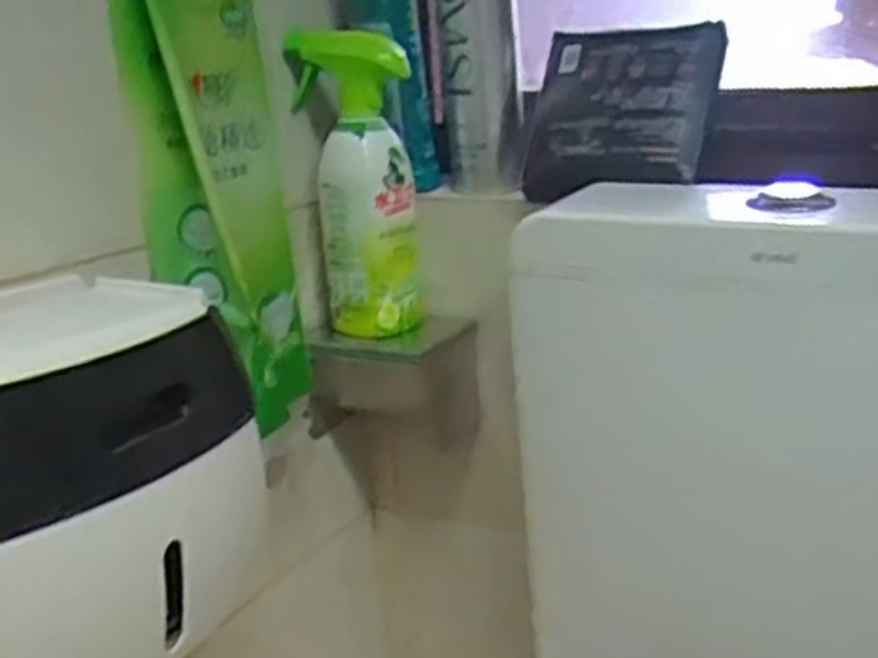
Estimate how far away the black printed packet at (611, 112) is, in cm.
74.4
